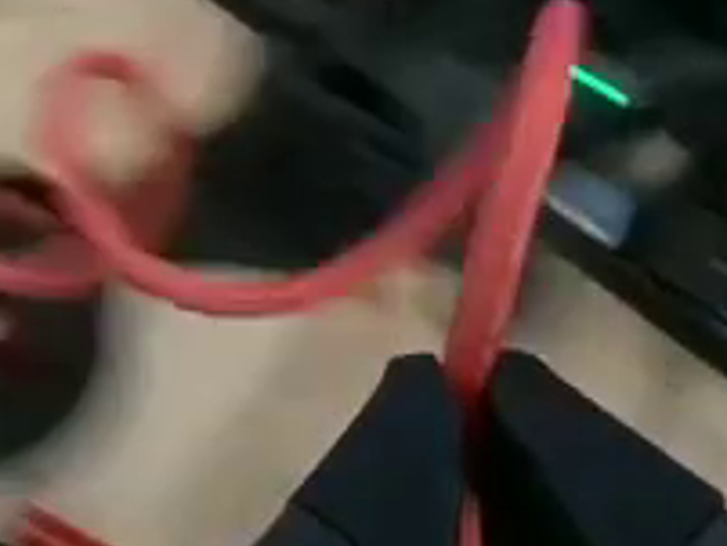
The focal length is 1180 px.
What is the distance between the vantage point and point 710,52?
0.924 feet

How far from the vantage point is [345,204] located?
0.884 ft

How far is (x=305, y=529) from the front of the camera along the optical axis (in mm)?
70

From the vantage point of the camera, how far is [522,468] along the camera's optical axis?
0.265 ft

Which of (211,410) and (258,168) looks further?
(211,410)

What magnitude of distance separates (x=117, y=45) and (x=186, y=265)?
0.931 ft

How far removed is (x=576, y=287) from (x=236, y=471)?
230mm

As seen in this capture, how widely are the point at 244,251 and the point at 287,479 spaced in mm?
163

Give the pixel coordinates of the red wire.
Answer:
(468, 374)

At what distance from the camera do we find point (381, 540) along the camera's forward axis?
6.9 cm

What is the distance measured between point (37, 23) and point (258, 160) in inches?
11.32

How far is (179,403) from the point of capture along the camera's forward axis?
42.1 centimetres

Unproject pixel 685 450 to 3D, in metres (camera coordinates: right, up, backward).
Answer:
(0.145, -0.080, -0.540)

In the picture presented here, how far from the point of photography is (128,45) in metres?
0.54

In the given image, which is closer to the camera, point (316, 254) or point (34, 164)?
point (316, 254)

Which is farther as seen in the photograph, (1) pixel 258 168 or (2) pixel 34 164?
(2) pixel 34 164

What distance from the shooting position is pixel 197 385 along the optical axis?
0.43m

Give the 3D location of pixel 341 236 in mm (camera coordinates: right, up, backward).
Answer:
(-5, 9, -275)
